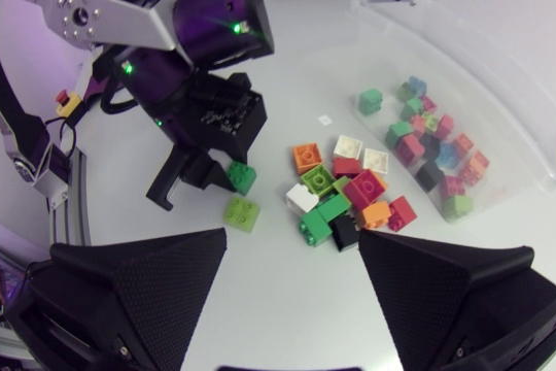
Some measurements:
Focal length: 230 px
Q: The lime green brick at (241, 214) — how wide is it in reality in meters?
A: 0.035m.
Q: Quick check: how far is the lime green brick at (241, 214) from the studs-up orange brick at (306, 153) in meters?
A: 0.109m.
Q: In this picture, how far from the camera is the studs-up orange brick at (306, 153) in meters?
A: 0.292m.
